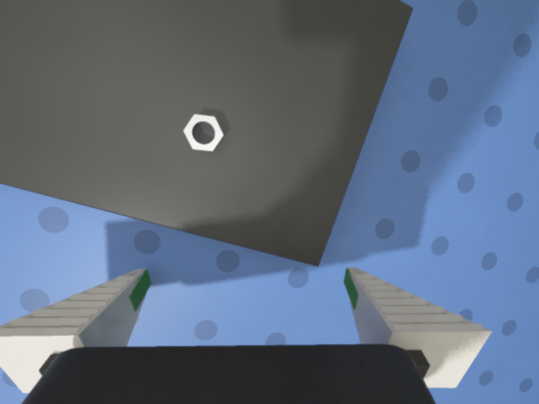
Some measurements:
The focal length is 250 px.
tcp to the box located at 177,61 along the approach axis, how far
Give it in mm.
Approx. 14 mm
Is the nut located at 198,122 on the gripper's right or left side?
Left
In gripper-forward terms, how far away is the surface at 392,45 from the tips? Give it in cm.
Approx. 3.2 cm
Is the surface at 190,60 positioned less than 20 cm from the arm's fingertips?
Yes
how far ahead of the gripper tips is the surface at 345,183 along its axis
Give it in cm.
Approx. 1.1 cm
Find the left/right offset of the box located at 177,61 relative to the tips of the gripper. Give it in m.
Left 0.024 m
